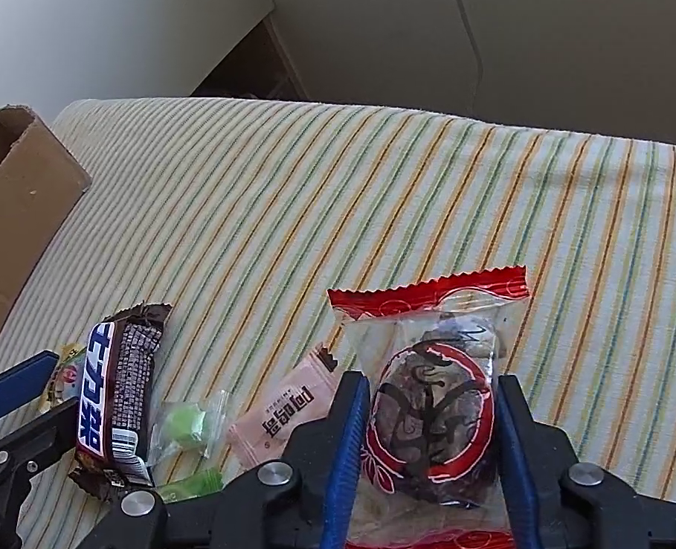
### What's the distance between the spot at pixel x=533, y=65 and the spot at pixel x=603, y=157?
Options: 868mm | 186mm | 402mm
402mm

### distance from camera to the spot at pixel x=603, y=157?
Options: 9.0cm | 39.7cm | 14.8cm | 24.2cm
14.8cm

